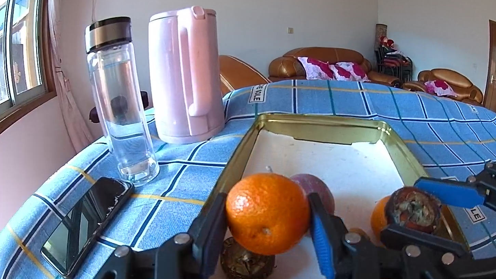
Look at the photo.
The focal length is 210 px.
(1) If the camera panned left, would the gold-rimmed tray at (361,159)'s distance from the centre of the view grow?
Solution: yes
(2) With y pointing up, when moving the mouse from the orange at (266,207) to the pink kettle, is the vertical offset negative or positive?
Solution: positive
(3) If you scanned the image starting at its right edge, which would you reach last, the pink kettle or the orange at (266,207)?
Solution: the pink kettle
(4) Which word wrongly describes where the orange at (266,207) is relative to the pink kettle, left or right?
Solution: left
(5) Dragging both straight at the camera, does the orange at (266,207) reach it before the pink kettle?
Solution: yes
